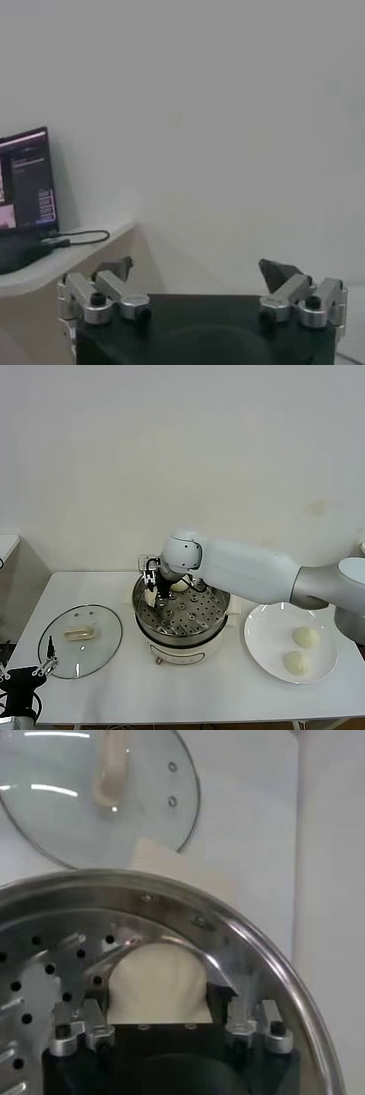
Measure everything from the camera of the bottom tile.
Estimate the real-world distance between point (230, 866) and point (183, 929). Reply in plain English.
Close to 26.1 cm.
Could you tell me how far apart point (308, 913) and point (83, 844) really are? Reply in plain English.
I'd say 35.4 cm.
Out of point (308, 913) and point (83, 844), which is closer in? Reply in plain English.
Going with point (83, 844).
Tell me if point (183, 929) is beyond 60 cm from the camera.
No
What's the depth of point (198, 915) in this frame? Reply in plain English.
Point (198, 915) sits about 24.7 cm away.
How much further from the lens than point (230, 866) is point (291, 813)? Reply in plain English.
8.2 cm.
